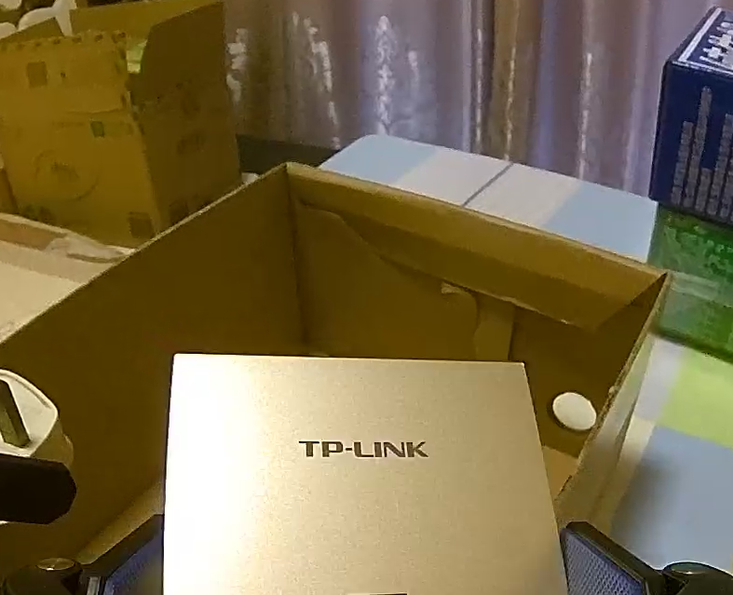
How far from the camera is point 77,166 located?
1.137 metres

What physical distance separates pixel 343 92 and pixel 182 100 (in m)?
0.658

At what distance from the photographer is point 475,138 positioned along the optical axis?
61.37 inches

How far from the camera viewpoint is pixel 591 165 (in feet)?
4.784

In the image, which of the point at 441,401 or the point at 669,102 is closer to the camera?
the point at 441,401

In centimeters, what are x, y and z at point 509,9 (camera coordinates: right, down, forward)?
(28.4, -58.5, 130.9)

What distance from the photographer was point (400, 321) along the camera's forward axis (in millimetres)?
382

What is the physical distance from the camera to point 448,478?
0.135 metres

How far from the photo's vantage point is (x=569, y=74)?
136.7cm

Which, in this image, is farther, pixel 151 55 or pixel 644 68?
pixel 644 68

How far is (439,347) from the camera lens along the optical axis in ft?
1.228

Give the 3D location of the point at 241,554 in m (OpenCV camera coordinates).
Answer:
(-0.022, 0.046, 0.118)

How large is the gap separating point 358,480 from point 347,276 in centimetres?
26.4

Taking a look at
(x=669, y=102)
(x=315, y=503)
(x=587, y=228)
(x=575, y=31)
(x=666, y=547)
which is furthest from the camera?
(x=575, y=31)

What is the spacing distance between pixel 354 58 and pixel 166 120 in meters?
0.671

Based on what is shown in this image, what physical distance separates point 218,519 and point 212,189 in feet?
3.943

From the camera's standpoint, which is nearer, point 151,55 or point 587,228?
point 587,228

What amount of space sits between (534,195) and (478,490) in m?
0.505

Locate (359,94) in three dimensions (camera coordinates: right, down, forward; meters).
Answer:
(-0.018, -0.501, 1.673)

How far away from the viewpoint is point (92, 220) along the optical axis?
1.189 m

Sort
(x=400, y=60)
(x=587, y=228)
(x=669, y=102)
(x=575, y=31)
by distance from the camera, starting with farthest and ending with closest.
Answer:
1. (x=400, y=60)
2. (x=575, y=31)
3. (x=587, y=228)
4. (x=669, y=102)

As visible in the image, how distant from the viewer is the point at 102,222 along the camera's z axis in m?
1.183

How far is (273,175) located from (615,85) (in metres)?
1.195
